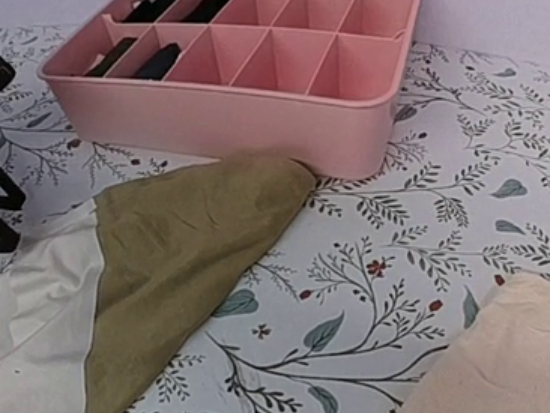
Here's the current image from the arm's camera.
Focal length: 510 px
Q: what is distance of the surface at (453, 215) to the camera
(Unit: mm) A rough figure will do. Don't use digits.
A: Three hundred fifty-nine millimetres.
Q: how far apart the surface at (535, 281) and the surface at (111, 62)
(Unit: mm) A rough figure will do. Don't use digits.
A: Three hundred ninety-three millimetres.
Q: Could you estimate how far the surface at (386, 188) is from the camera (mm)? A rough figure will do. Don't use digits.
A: Three hundred eighty-two millimetres.
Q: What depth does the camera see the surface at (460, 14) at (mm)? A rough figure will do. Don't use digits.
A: Four hundred seventy-nine millimetres.
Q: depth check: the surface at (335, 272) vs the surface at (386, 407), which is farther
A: The surface at (335, 272).
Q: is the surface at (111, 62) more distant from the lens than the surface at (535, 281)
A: Yes.
